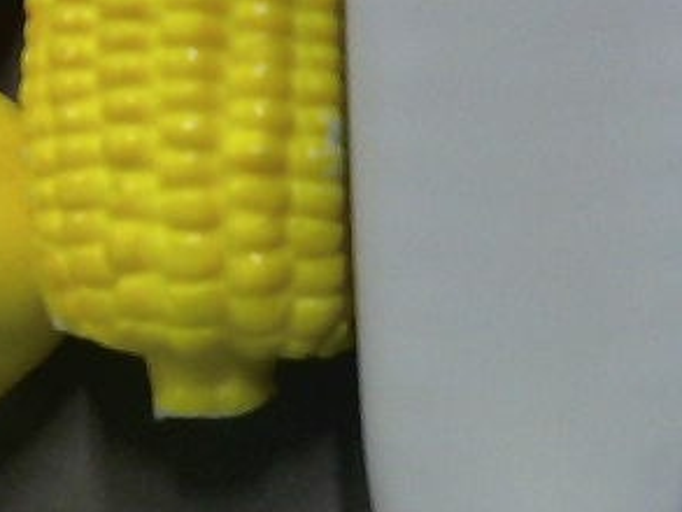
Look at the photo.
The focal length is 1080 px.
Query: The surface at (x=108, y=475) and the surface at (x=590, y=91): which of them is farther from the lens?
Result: surface at (x=108, y=475)
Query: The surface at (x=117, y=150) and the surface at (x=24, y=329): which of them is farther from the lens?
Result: surface at (x=24, y=329)
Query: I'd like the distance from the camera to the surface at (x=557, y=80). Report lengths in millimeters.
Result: 106
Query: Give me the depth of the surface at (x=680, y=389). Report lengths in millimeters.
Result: 111
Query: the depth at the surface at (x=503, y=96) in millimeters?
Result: 107
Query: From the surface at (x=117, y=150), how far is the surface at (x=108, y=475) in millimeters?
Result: 78
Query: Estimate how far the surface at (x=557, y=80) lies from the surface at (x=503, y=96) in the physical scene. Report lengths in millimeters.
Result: 6
